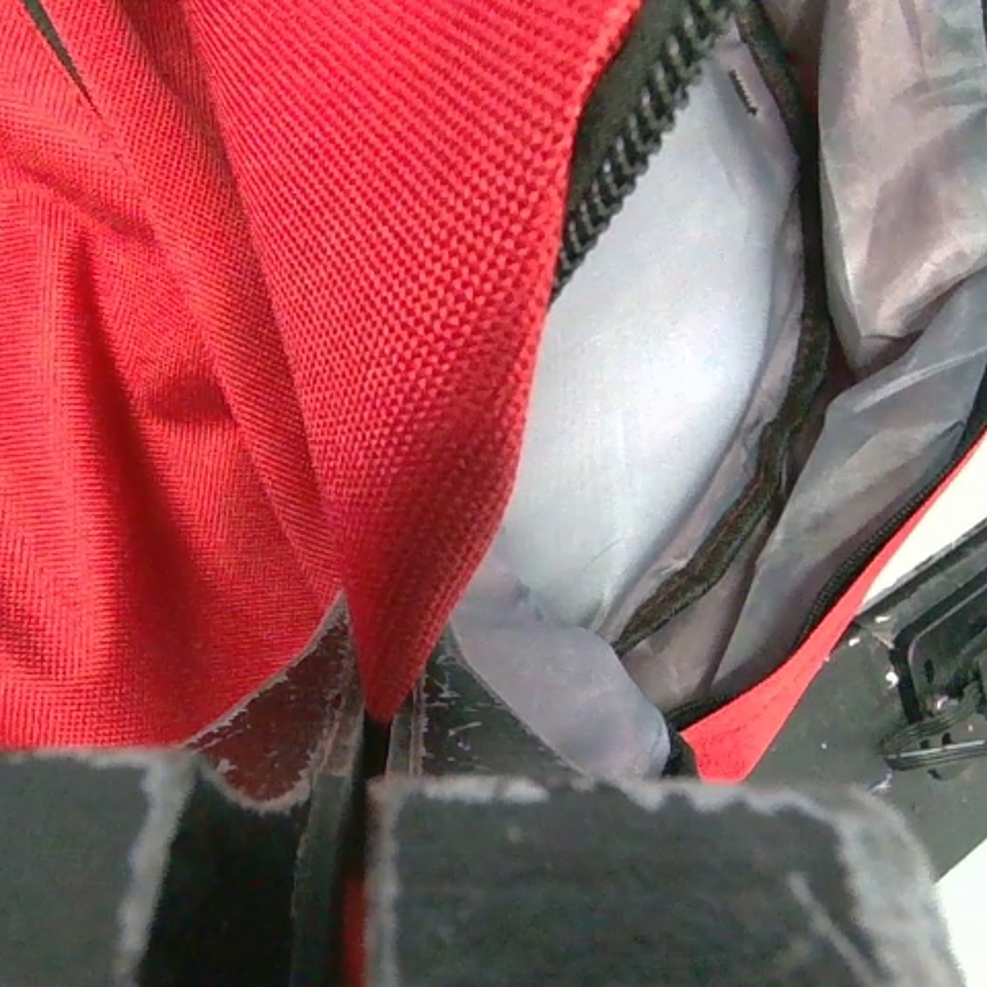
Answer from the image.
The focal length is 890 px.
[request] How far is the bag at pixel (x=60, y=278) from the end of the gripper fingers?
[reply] Something like 9.7 centimeters.
